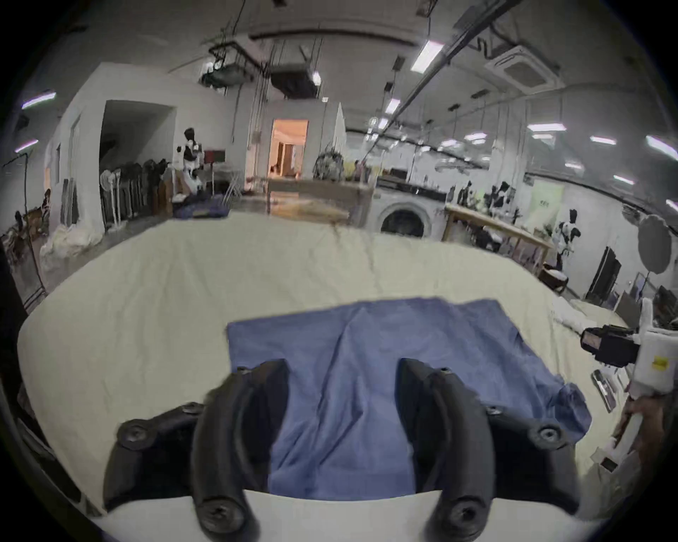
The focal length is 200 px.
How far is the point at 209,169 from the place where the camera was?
4047 millimetres

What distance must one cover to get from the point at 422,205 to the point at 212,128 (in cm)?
578.8

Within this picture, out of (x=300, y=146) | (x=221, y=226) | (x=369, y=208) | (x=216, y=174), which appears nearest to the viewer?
(x=221, y=226)

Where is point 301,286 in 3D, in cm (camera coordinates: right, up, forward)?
(-8.5, -3.3, 45.0)

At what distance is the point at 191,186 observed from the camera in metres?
2.69

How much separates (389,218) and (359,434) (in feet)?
4.80

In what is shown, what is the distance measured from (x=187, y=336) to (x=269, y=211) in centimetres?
165.0

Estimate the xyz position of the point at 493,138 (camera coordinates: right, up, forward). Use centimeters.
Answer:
(544.4, 472.9, 467.0)

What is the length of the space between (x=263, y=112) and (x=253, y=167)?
6.131ft

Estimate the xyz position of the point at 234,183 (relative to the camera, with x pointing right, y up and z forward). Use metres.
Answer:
(-2.390, 2.022, 3.923)

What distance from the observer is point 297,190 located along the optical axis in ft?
4.91

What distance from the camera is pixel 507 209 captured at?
321.5cm

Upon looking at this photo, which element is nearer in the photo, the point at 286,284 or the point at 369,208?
the point at 286,284

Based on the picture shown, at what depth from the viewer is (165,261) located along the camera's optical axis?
1.391 feet

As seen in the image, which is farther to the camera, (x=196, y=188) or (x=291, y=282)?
(x=196, y=188)

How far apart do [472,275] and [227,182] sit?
588.7 cm

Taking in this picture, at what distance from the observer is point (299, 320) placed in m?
0.35

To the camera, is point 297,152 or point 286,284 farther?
point 297,152

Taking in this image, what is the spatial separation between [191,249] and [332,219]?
49.66 inches

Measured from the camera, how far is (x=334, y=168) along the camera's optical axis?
1.50 meters

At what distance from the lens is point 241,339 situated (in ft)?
0.94

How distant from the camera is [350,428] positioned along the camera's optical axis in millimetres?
201

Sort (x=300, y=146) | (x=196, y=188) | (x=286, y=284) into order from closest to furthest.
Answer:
(x=286, y=284)
(x=196, y=188)
(x=300, y=146)
